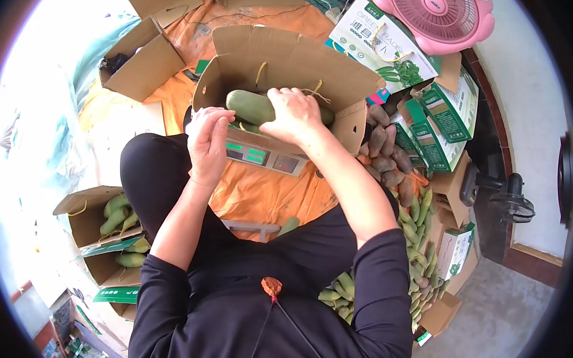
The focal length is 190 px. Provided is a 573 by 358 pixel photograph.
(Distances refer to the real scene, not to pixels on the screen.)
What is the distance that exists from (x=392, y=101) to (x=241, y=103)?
82.5 centimetres

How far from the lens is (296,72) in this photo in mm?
405

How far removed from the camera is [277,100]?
0.304 metres

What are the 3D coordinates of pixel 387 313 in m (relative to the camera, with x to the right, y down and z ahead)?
(0.127, 0.167, 0.171)

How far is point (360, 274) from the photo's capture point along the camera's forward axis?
24.6 centimetres

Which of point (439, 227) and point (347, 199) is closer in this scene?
point (347, 199)

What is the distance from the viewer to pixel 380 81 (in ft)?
1.012

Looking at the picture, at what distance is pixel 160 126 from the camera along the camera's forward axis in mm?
627

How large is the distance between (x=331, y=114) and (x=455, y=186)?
2.739 ft

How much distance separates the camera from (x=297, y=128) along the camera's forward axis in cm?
28.7

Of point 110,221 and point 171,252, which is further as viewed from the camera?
point 110,221

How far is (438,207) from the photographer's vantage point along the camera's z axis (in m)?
0.932

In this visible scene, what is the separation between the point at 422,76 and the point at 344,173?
560 mm

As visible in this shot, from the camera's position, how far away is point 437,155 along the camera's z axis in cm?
63.6

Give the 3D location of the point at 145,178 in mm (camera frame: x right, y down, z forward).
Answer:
(-241, -1, 264)

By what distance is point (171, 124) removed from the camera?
2.093 ft

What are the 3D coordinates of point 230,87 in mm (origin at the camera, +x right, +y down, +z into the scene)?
(-164, -273, 508)

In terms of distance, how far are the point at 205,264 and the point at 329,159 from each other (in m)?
0.331

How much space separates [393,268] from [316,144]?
211mm

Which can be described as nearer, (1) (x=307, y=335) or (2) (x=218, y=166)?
(1) (x=307, y=335)

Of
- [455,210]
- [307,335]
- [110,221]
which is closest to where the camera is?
[307,335]

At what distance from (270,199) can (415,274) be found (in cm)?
99.9

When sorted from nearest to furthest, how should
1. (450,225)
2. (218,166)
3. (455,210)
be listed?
(218,166)
(455,210)
(450,225)
